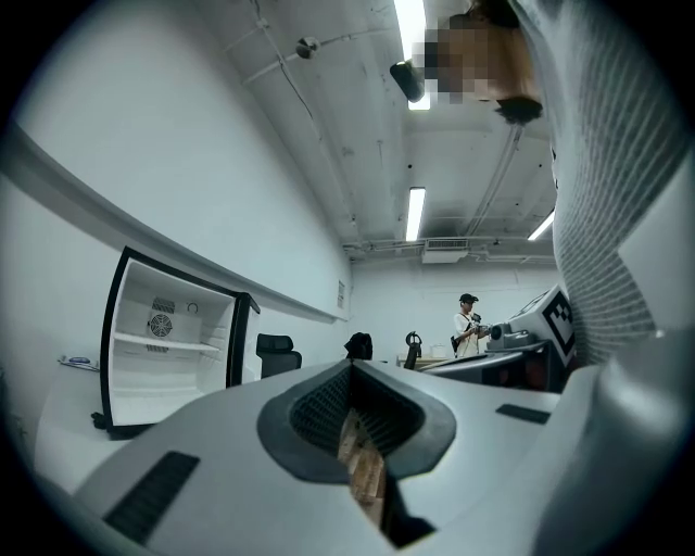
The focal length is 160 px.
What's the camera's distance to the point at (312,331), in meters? Approx. 2.4 m.
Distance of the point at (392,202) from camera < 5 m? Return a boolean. True
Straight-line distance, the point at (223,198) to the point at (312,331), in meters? Approx. 2.0 m.
